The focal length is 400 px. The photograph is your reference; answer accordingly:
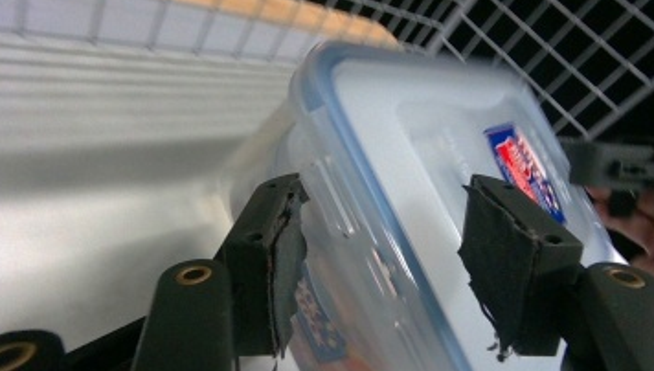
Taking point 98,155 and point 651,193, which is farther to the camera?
point 651,193

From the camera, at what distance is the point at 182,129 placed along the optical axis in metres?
0.180

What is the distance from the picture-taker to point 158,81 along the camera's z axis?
19.2cm

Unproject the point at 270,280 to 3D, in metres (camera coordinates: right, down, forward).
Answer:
(-0.010, 0.018, 0.075)

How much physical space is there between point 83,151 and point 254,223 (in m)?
0.100

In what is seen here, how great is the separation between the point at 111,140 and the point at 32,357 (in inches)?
4.60

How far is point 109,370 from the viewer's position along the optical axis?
62mm

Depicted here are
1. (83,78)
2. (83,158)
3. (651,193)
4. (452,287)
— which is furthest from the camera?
(651,193)

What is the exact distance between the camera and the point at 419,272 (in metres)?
0.094

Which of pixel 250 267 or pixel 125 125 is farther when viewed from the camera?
pixel 125 125

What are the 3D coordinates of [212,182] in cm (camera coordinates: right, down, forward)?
(-4.8, -0.1, 16.9)

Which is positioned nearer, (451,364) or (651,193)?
(451,364)

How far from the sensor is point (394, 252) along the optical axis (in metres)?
0.094

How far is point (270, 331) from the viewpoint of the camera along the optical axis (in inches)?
3.03

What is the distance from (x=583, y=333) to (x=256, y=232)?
0.200ft

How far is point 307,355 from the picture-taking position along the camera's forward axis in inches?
5.58

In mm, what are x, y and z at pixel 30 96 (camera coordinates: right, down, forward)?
(-107, -32, 150)

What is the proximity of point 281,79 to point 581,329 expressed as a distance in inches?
8.74

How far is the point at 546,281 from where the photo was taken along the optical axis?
71 mm

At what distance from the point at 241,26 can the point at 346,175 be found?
21.5 centimetres

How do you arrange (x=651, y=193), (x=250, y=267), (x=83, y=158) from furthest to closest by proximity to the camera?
1. (x=651, y=193)
2. (x=83, y=158)
3. (x=250, y=267)

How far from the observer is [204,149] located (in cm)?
17.9

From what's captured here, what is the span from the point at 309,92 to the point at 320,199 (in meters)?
0.027
